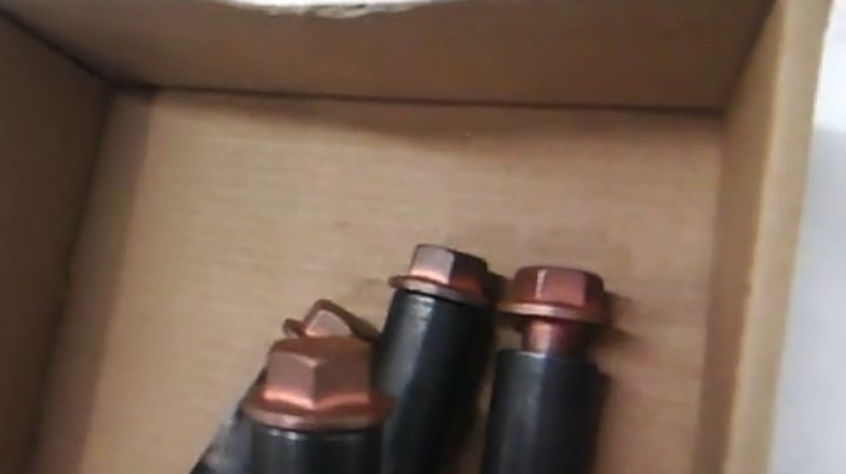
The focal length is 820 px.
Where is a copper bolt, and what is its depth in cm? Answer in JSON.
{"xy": [558, 305], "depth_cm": 14.7}
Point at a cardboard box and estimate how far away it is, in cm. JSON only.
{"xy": [139, 173], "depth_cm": 19.9}
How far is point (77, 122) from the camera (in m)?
0.194
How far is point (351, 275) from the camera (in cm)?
17.4
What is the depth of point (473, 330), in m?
0.158
